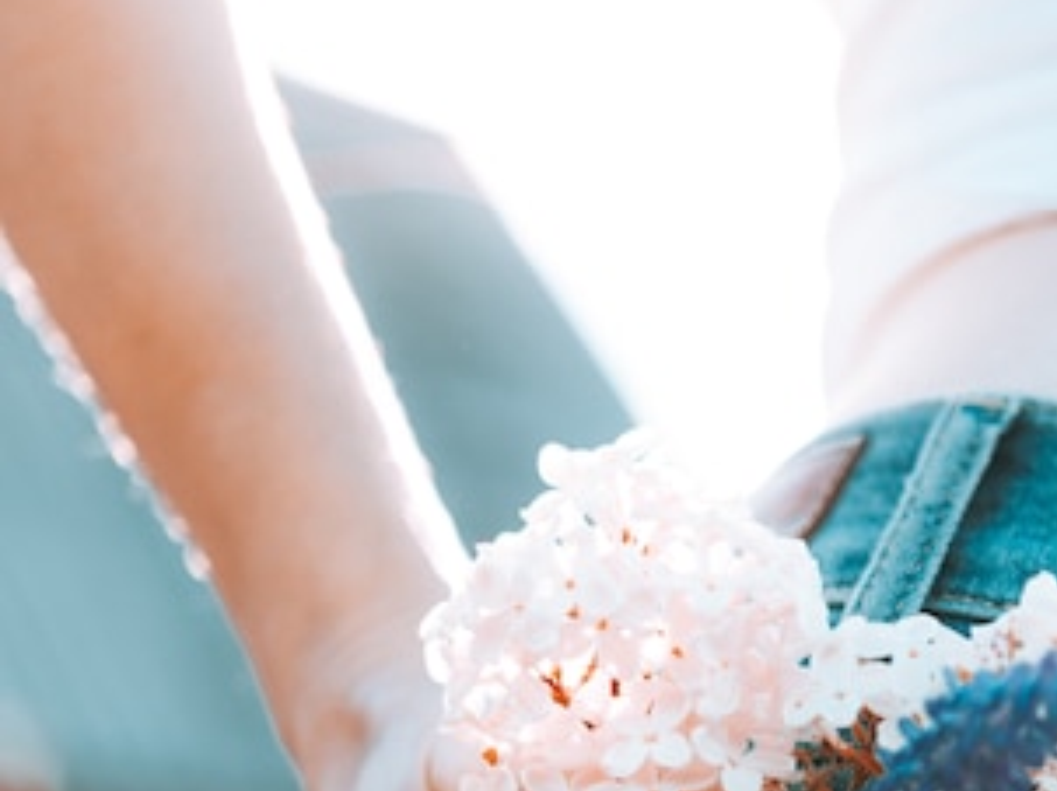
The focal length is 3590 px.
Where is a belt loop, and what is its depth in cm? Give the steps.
Pixel: (929, 509)
Endpoints: (873, 617), (985, 404)
Apparent size = √((985 − 873)² + (617 − 404)²) = 241 px
Actual size ≈ 4.7 cm
Distance = focal length × actual size ÷ apparent size = 3590 × 4.7 ÷ 241 = 70.0 cm
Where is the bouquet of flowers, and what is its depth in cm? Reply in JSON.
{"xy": [810, 750], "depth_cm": 66.3}
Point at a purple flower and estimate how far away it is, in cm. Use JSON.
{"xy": [953, 775], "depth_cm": 61.1}
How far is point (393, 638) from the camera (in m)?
0.762
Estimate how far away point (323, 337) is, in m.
0.780
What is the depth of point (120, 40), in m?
0.765
